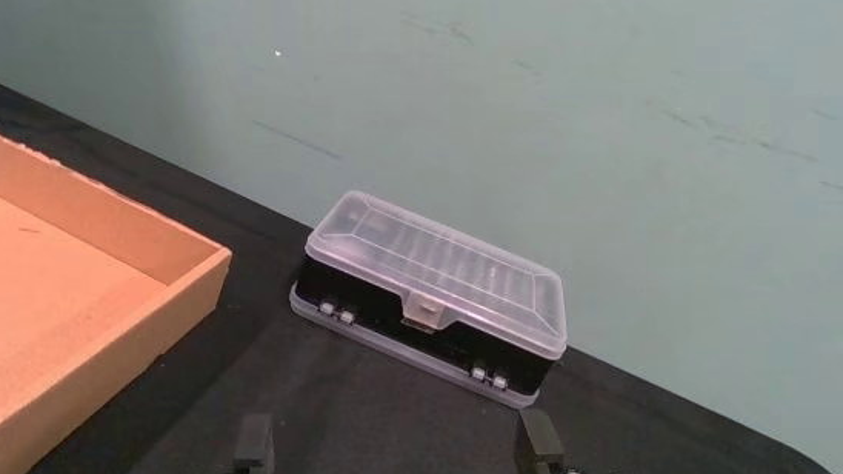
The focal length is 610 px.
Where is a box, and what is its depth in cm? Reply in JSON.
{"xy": [451, 303], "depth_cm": 33.0}
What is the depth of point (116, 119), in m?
0.803
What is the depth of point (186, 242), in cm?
33.3
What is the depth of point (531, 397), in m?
0.335
